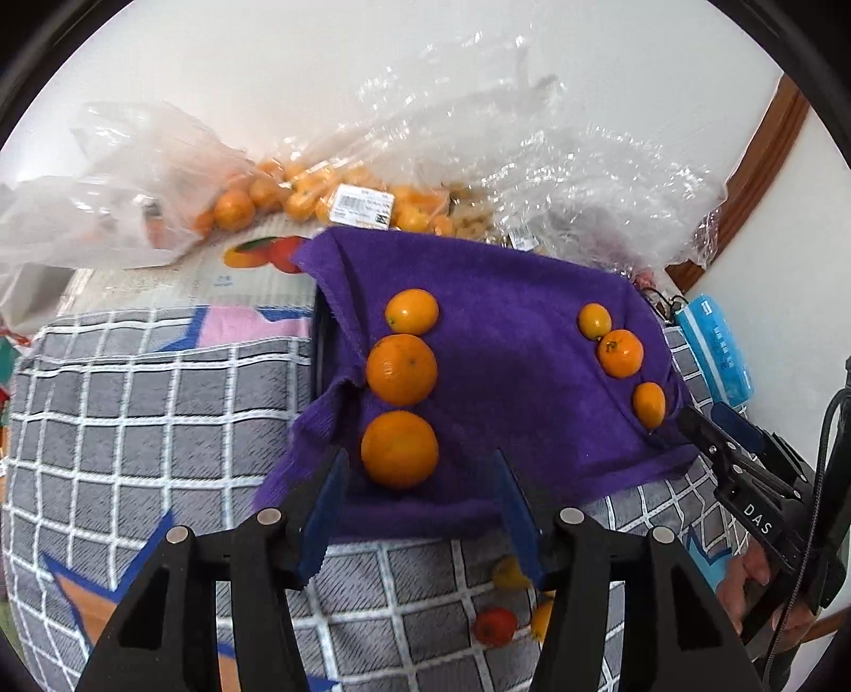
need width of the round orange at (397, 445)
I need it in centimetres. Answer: 3.9
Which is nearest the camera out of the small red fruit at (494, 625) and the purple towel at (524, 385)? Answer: small red fruit
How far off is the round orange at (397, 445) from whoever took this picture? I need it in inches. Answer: 6.1
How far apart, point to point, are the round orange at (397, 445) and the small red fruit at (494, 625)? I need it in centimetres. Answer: 11.2
